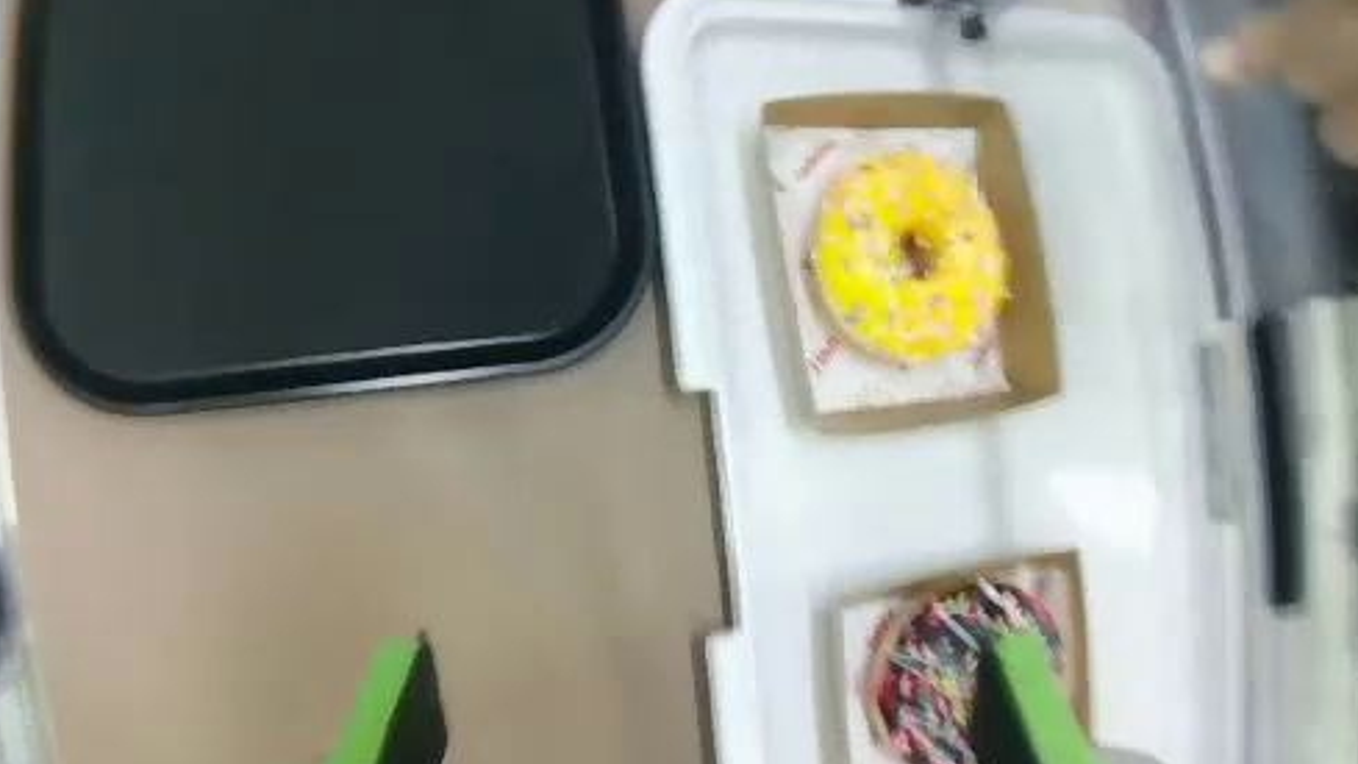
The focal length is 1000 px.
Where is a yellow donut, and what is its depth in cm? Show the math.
Pixel: (909, 256)
Edges: (874, 160), (940, 358)
Size in pixels = sqrt((940 - 874)^2 + (358 - 160)^2) = 209 px
Real size ≈ 8.9 cm
Depth = focal length * real size / size in pixels = 1000 * 8.9 / 209 = 42.6 cm
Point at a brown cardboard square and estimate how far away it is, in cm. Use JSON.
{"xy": [1028, 323], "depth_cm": 44.5}
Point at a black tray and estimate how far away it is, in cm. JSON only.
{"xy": [329, 131], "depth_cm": 39.1}
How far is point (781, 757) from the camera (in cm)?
39.9
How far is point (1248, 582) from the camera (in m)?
0.47
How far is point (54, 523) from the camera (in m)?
0.34
